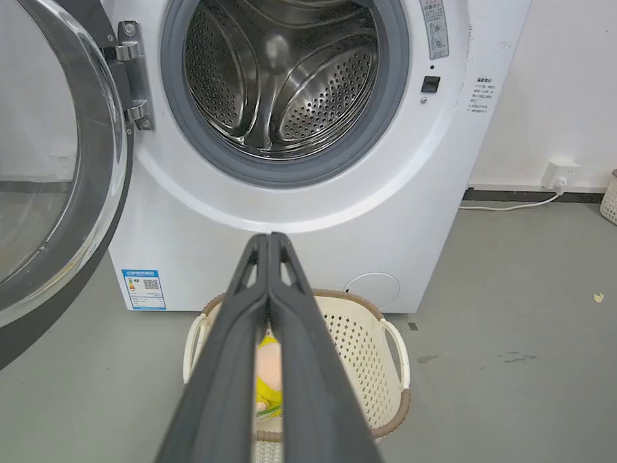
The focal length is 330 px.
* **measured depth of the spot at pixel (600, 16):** 90 cm
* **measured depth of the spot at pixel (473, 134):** 50 cm
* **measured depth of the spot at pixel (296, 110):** 81 cm
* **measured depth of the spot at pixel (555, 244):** 103 cm
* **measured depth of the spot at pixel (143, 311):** 69 cm
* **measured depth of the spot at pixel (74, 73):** 26 cm
